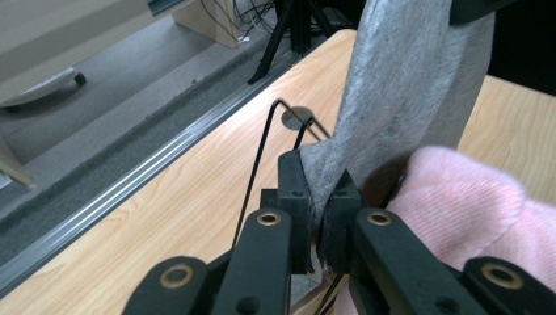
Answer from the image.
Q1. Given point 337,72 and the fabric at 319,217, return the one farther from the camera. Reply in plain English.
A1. Between point 337,72 and the fabric at 319,217, the more distant from the lens is point 337,72.

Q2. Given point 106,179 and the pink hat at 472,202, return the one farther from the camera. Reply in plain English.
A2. Between point 106,179 and the pink hat at 472,202, the more distant from the lens is point 106,179.

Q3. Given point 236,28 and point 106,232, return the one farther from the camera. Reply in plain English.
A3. Between point 236,28 and point 106,232, the more distant from the lens is point 236,28.

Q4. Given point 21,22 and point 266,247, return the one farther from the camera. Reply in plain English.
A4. Between point 21,22 and point 266,247, the more distant from the lens is point 21,22.

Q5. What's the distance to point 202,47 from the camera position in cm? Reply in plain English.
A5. The image puts point 202,47 at a depth of 161.7 centimetres.

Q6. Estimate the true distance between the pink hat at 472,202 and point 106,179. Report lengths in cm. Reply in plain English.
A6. As the crow flies, the pink hat at 472,202 to point 106,179 is 126.0 centimetres.

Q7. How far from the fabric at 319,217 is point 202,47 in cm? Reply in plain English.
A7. distance from point 202,47 to the fabric at 319,217 is roughly 171.7 centimetres

